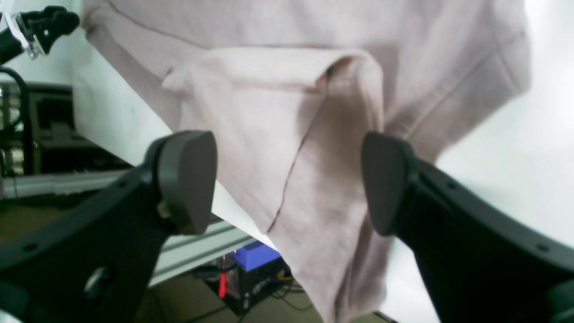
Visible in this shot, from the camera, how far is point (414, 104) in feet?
0.473

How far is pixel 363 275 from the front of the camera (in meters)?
0.168

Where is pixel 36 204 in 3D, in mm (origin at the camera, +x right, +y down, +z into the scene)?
(-842, 144, 810)

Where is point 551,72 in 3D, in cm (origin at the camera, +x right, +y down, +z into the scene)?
(12.0, -4.1, 11.0)

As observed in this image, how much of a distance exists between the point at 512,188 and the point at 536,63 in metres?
0.060

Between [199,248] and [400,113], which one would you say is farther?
[199,248]

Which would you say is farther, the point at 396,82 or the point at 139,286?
the point at 396,82

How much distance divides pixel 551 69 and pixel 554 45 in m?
0.010

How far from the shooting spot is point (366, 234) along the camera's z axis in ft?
0.541

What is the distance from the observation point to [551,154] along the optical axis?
11.2 cm

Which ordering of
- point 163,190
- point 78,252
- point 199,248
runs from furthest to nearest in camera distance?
point 199,248 > point 163,190 > point 78,252

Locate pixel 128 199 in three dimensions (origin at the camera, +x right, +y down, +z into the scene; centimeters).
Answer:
(-4.3, 1.0, 6.7)

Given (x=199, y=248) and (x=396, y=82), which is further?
(x=199, y=248)

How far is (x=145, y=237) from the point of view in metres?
0.073

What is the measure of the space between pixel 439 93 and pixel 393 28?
0.050 meters

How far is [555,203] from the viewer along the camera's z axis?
0.112m

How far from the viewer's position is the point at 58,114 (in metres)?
1.189

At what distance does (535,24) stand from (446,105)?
49mm

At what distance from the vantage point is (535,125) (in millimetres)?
115

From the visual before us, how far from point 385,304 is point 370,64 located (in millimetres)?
159

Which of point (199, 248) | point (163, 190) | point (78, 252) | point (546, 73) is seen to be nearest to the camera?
point (78, 252)

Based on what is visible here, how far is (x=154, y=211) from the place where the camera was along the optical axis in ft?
0.250

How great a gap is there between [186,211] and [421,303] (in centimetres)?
15.6
